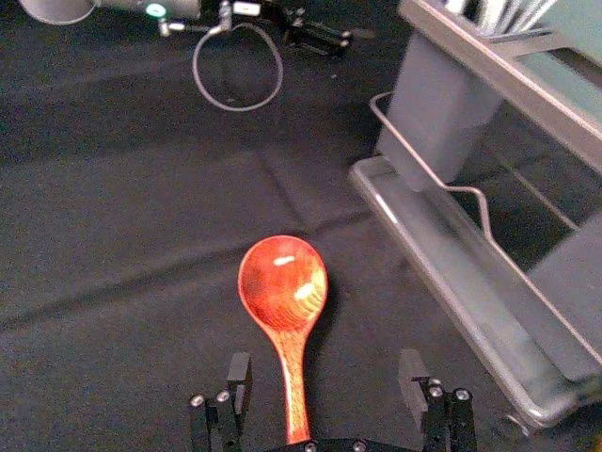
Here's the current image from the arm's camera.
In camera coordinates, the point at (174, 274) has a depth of 27.3 cm.
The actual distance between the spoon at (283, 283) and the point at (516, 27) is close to 20.9 cm.
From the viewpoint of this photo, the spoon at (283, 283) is 26.3 cm away.
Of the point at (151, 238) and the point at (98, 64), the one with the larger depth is the point at (98, 64).
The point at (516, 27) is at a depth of 20.4 cm.
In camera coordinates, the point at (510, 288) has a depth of 23.4 cm.
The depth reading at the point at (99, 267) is 27.0 cm.
